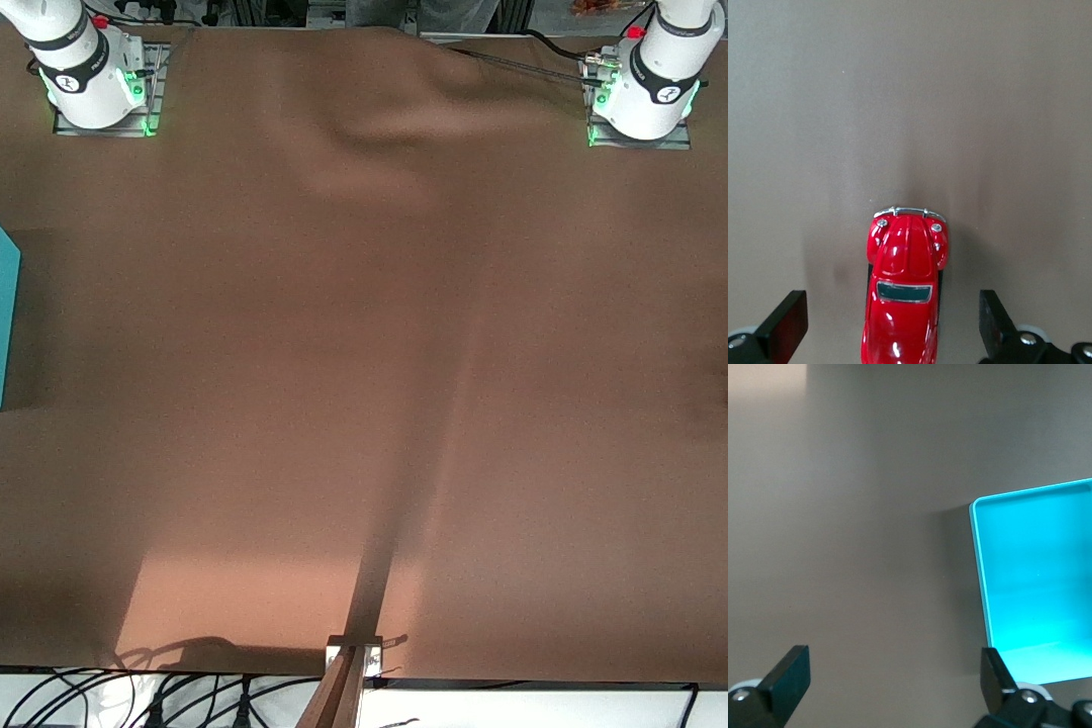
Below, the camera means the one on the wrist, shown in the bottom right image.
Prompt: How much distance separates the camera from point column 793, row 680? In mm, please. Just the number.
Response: 132

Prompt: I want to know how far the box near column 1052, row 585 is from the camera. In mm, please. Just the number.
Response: 556

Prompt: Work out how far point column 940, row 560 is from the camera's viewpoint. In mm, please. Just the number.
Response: 556

